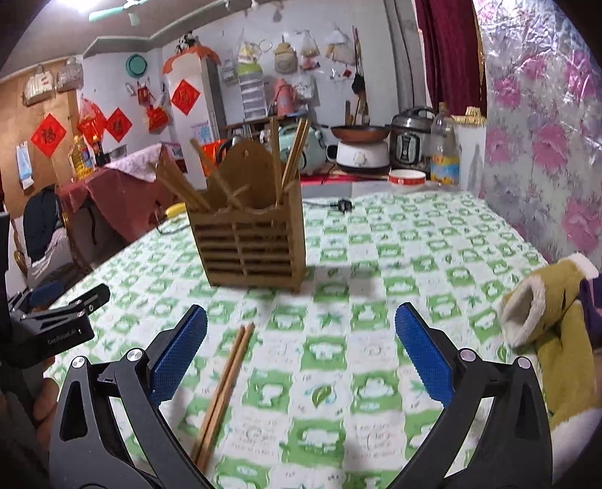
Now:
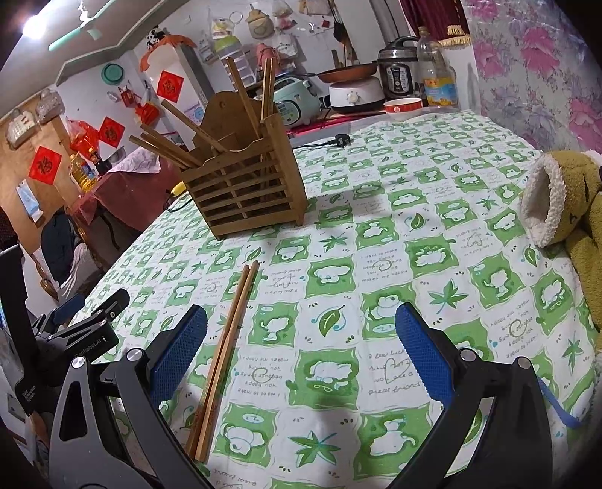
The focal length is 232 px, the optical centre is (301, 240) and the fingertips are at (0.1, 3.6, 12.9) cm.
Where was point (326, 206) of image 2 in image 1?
[323, 279]
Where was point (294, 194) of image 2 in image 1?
[298, 264]
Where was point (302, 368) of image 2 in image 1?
[295, 432]
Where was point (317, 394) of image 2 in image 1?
[308, 455]
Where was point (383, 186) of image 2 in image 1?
[380, 268]
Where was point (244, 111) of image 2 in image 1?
[265, 168]
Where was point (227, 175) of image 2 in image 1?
[236, 230]
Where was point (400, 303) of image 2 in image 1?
[385, 387]
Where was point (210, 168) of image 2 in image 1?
[221, 219]
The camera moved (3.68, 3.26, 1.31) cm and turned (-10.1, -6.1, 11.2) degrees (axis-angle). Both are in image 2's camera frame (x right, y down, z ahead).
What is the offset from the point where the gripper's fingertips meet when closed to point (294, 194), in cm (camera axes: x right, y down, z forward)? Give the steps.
Same point in image 1: (298, 264)
Lens distortion: small
With the camera's turn undone = (298, 264) rotated by (10.1, 6.1, -11.2) degrees = (323, 221)
Parallax in x = 323 − 294 = 29 px
Pixels from centre = 323 − 301 = 22 px
Depth = (focal length × move right − pixels from centre × move ahead) / parallax = (232 × 3.68 − 22 × 1.31) / 29 = (853.76 − 28.82) / 29 = 824.94 / 29 = 28.4 cm
Right of the camera ≈ -0.8 cm
Down from the camera ≈ -5.8 cm
From the fingertips = (right, down, depth) − fingertips = (-0.8, -5.8, 28.4) − (0.1, 3.6, 12.9) = (-0.9, -9.4, 15.5) cm
Is that point where the fingertips would close? no
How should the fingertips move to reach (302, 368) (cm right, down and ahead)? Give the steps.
Same point in image 1: (295, 432)
Lens distortion: too large to triangulate
Estimated depth ≈ 14.4 cm
Right of the camera ≈ 0.1 cm
Down from the camera ≈ 8.9 cm
From the fingertips = (right, down, depth) − fingertips = (0.1, 8.9, 14.4) − (0.1, 3.6, 12.9) = (0.0, 5.3, 1.5) cm
Is that point where the fingertips would close? no
